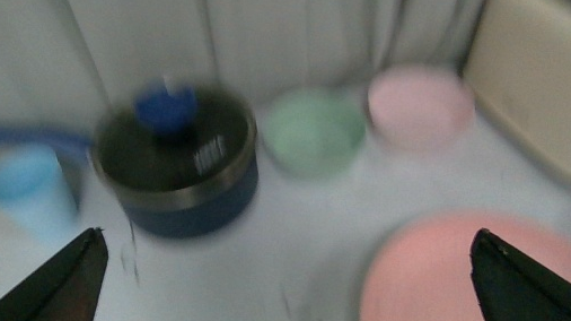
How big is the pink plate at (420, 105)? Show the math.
Physical size ≈ 11.5 cm
Edge pixels: (369, 107), (473, 107)
Size in pixels = 473 - 369 = 104 px
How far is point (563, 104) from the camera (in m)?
0.440
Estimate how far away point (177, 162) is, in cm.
42.5
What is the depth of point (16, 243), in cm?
49.1
